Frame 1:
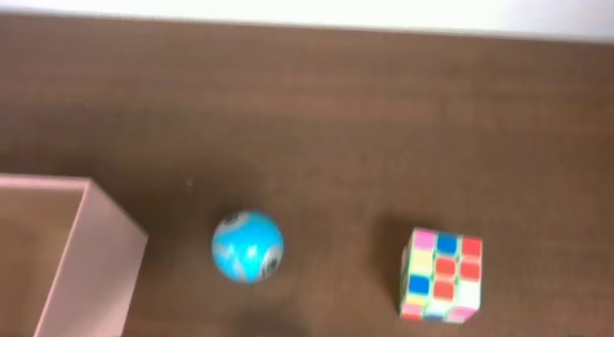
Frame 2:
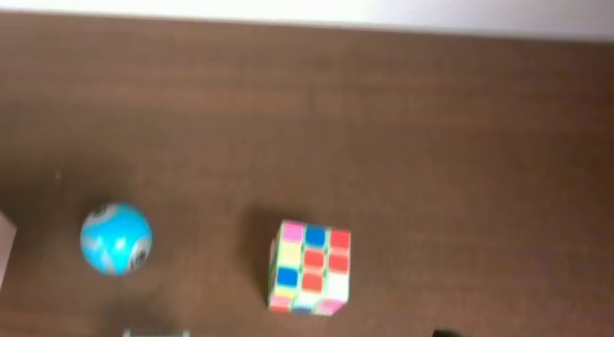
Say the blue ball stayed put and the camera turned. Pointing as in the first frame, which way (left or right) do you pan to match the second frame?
Right.
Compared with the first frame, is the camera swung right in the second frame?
Yes.
